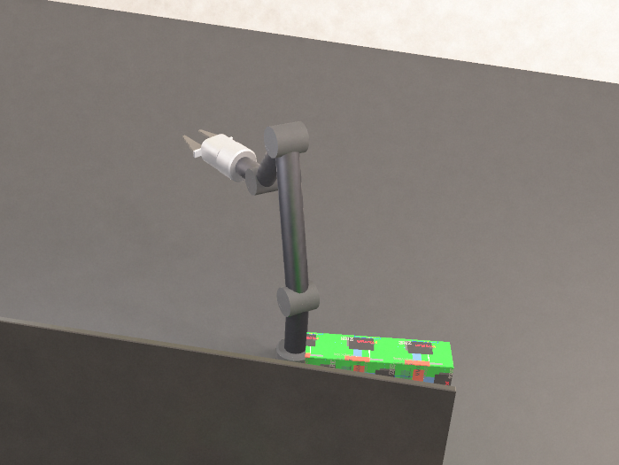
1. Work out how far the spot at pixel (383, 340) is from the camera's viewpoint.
3.9 ft.
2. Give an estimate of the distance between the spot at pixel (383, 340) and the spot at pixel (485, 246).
2.8 ft.
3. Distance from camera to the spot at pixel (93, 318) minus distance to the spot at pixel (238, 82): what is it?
-3.6 ft.
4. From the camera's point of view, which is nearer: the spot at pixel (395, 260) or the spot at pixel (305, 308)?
The spot at pixel (305, 308).
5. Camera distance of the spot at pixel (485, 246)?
6.6 ft.
